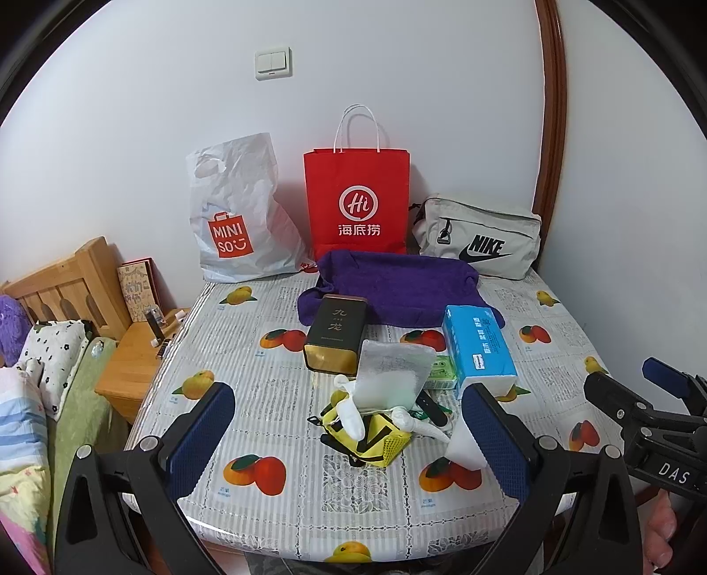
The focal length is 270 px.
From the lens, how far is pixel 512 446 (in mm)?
67

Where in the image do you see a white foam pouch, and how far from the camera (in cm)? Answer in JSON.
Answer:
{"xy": [391, 376], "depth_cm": 31.4}

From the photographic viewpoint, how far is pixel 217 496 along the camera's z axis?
0.250m

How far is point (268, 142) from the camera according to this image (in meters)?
0.454

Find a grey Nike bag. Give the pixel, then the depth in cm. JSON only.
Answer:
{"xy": [480, 239], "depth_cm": 59.2}

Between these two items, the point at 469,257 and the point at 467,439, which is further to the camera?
the point at 469,257

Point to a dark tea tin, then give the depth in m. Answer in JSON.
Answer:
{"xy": [337, 339], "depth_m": 0.386}

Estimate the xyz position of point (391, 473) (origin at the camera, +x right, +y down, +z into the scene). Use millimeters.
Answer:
(52, 204, 286)

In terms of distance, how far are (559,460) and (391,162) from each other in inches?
22.93

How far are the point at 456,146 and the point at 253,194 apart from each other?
0.544 metres

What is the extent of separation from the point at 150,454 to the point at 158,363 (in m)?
0.759

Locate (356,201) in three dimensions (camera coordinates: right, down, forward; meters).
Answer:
(0.017, -0.234, 0.571)

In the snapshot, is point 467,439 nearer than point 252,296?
Yes

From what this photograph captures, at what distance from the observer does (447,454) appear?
0.958 ft

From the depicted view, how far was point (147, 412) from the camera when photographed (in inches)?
13.02

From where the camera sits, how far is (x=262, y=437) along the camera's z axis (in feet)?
1.064

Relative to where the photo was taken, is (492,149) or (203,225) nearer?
(203,225)

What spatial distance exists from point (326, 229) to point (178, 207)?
0.459 metres

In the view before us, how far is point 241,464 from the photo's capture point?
0.952ft

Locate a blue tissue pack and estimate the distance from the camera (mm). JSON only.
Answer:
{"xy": [477, 345], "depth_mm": 373}

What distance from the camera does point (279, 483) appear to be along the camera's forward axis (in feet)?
0.903

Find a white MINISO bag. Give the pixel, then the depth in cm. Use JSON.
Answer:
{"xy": [233, 217], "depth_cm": 48.4}

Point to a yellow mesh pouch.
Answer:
[376,438]
